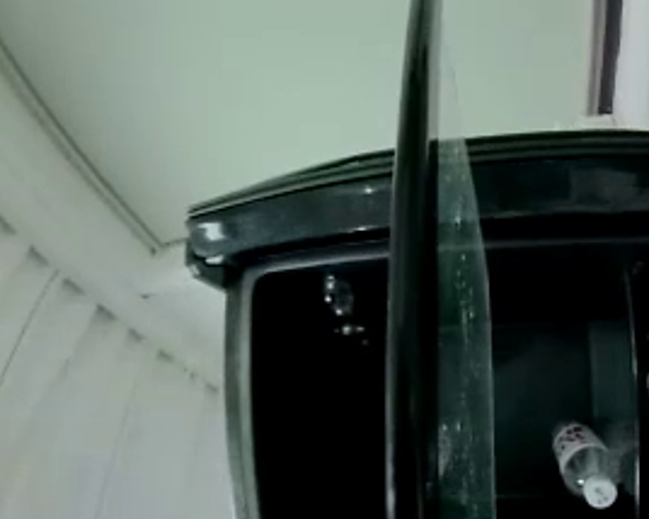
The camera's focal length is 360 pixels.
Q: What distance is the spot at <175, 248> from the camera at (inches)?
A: 87.1
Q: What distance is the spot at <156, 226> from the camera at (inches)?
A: 85.4
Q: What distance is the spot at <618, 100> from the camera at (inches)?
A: 37.0
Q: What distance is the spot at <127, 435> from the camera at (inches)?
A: 87.1
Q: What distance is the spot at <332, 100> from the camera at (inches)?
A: 53.0
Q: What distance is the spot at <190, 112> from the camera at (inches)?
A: 61.0
